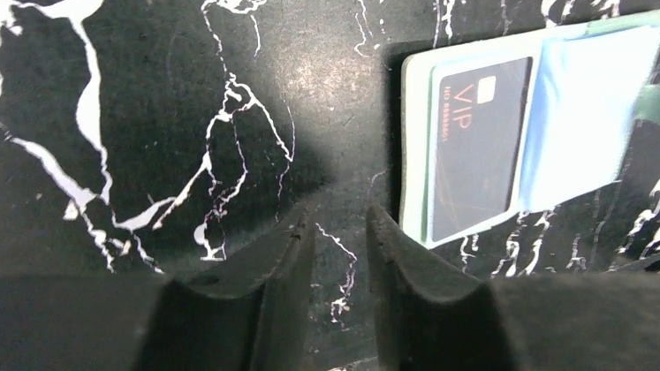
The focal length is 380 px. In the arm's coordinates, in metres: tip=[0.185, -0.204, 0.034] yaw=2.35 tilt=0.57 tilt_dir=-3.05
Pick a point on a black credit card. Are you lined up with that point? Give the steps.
Black credit card: at (482, 93)
Going straight down, the gripper lands at: (321, 185)
Offset right in the picture ~ 0.071 m
Offset up in the picture ~ 0.037 m
Picture right, in the arm's axes = (cos(yaw), sin(yaw)) = (cos(2.35), sin(2.35)) = (-0.703, 0.711)
Picture up, in the arm's axes = (-sin(yaw), cos(yaw)) = (-0.711, -0.703)
Move = offset right * picture right + offset up * picture up = 0.071 * (-0.703, 0.711) + 0.037 * (-0.711, -0.703) = (-0.076, 0.024) m
New position = tip + move = (0.185, -0.204) + (-0.076, 0.024) = (0.109, -0.180) m
Distance to move = sqrt((-0.076)**2 + 0.024**2) = 0.080 m
Lined up (within 0.02 m)? 0.080 >= 0.02, so no
